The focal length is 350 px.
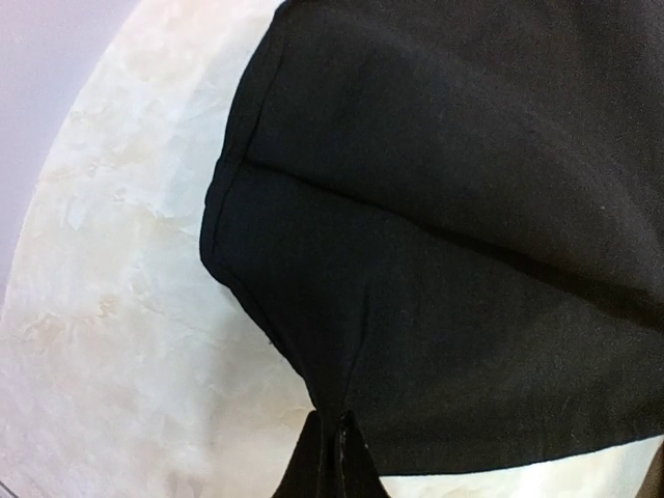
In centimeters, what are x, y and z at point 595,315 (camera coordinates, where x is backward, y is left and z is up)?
(-14.5, -13.7, -3.7)

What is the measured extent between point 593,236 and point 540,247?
34 millimetres

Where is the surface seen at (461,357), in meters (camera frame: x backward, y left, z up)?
(-0.141, -0.057, -0.049)

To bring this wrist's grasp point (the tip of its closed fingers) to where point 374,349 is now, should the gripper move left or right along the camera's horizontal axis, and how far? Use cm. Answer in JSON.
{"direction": "right", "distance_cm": 1.8}

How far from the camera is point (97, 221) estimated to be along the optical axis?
159 mm

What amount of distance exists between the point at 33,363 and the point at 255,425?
13.9 centimetres

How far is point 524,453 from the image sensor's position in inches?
5.35

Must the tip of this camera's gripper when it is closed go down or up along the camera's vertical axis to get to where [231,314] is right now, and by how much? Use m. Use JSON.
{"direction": "up", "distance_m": 0.021}

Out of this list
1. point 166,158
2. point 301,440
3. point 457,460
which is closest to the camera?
point 301,440

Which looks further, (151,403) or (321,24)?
(321,24)

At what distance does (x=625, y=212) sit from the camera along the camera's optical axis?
0.146 m

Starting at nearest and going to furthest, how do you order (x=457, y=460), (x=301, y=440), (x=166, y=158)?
1. (x=301, y=440)
2. (x=457, y=460)
3. (x=166, y=158)

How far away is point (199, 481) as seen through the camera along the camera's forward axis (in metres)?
0.137

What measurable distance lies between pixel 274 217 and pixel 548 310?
0.137 meters

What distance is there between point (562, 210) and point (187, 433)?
21.0 centimetres

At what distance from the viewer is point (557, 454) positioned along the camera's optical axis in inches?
5.26

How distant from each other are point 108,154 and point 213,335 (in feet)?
0.380

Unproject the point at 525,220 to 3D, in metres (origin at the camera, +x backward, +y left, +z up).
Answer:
(-0.149, -0.092, 0.011)

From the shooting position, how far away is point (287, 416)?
0.143 metres

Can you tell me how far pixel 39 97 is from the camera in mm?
164

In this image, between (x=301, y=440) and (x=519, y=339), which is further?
(x=519, y=339)

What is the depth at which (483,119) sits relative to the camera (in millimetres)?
156

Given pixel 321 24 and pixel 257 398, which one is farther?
pixel 321 24

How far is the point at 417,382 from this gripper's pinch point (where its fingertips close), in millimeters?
59

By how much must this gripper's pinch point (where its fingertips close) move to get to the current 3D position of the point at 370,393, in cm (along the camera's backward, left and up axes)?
(-4.6, -1.7, -1.0)

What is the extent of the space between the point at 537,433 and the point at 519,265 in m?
0.086

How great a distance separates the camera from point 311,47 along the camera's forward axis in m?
0.164
